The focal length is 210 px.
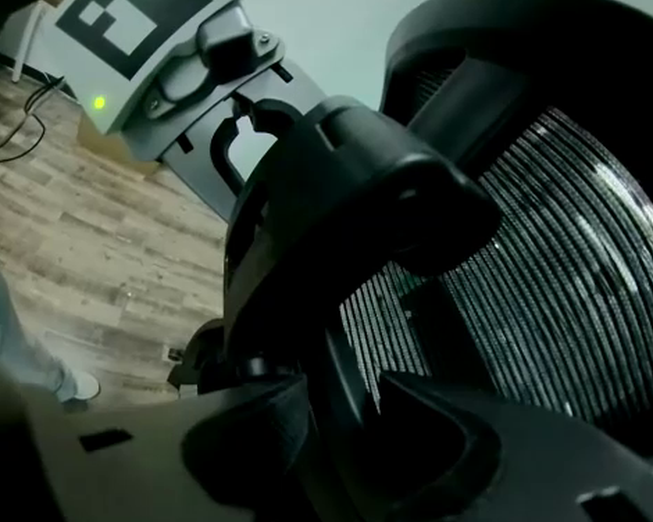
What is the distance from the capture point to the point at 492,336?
73.8cm

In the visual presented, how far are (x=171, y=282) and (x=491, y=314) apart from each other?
1610mm

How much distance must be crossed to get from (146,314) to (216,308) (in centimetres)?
37.7

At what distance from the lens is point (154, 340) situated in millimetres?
781

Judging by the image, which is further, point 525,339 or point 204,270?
point 204,270

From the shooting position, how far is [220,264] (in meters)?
1.320

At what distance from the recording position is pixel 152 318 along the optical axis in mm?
828

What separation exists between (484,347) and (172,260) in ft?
5.483

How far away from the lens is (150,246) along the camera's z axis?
1012 millimetres

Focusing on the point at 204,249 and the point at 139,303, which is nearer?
the point at 139,303

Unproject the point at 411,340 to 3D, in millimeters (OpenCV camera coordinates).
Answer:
(420, 393, 945)

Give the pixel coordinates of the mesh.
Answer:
[567,293]

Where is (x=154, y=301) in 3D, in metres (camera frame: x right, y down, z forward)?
(-0.865, 0.196, 0.881)

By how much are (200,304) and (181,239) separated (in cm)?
46.2

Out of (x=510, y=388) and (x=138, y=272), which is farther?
(x=138, y=272)

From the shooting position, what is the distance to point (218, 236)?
1.448 metres

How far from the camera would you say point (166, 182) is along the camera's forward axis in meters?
1.326

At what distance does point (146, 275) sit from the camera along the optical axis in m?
0.913
